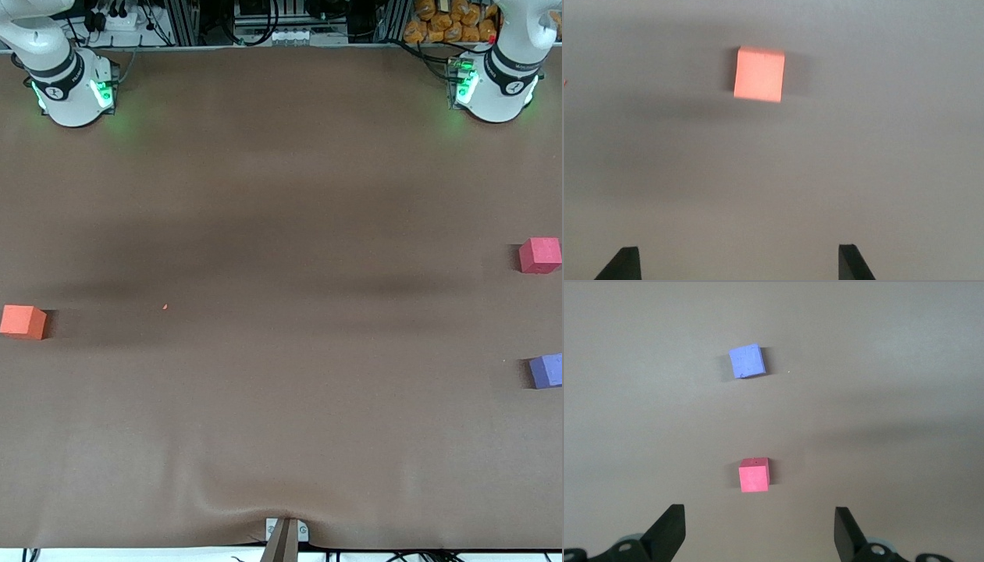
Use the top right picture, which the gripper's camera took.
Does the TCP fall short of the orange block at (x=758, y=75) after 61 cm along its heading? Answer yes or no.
No.
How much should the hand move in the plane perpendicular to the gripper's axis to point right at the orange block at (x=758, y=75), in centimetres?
Right 0.9 cm, then up 9.5 cm.
